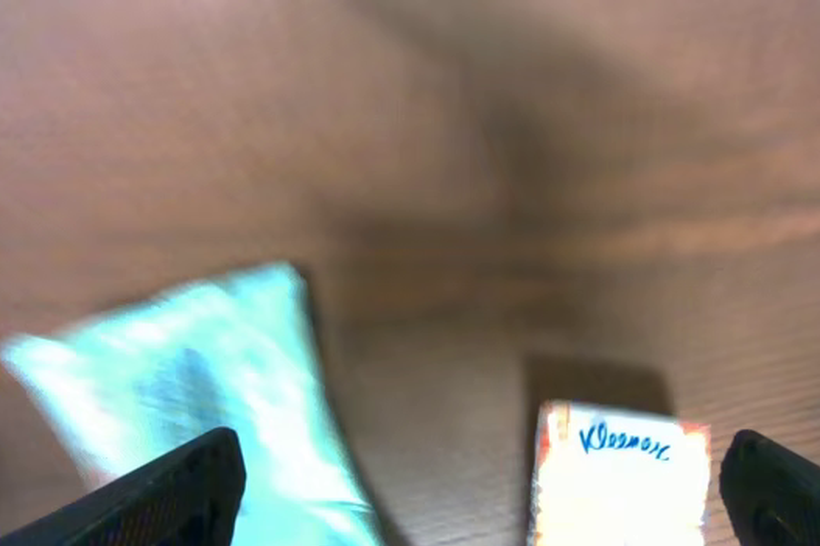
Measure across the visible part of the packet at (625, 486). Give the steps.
Actual size ~ 5.5 cm
Endpoints: (532, 479), (705, 493)
Size in the image = sqrt((705 - 532)**2 + (493 - 479)**2) = 174 px
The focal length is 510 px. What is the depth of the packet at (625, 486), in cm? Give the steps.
Depth = focal length * actual size / size in the image = 510 * 5.5 / 174 = 16.1 cm
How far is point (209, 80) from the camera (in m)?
0.20
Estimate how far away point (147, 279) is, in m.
0.18
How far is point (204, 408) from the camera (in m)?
0.17
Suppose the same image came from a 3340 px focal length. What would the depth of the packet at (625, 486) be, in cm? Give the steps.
Depth = focal length * actual size / size in the image = 3340 * 5.5 / 174 = 105.6 cm
